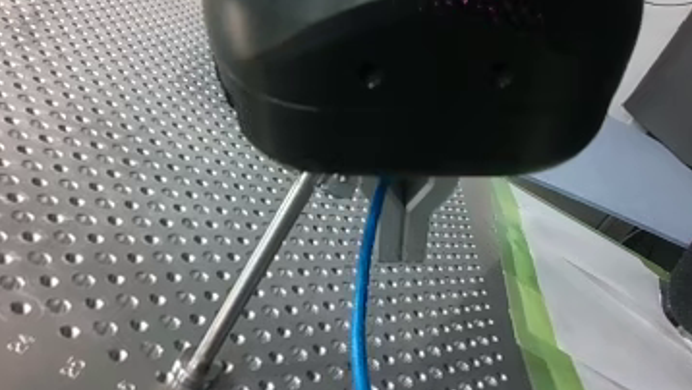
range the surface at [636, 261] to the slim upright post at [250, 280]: 77.5 cm
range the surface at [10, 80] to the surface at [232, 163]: 14.4 cm
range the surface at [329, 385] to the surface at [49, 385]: 12.1 cm
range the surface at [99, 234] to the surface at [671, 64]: 139.6 cm
